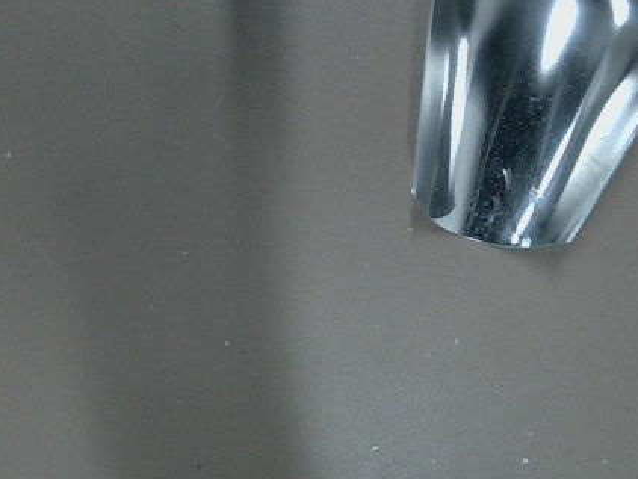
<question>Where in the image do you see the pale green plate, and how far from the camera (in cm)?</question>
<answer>I don't see the pale green plate anywhere in the frame.</answer>
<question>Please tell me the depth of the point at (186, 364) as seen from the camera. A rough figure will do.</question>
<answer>It's about 32 centimeters away.</answer>
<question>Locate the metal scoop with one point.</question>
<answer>(557, 64)</answer>
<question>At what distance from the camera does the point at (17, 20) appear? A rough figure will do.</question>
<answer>It's about 31 centimeters away.</answer>
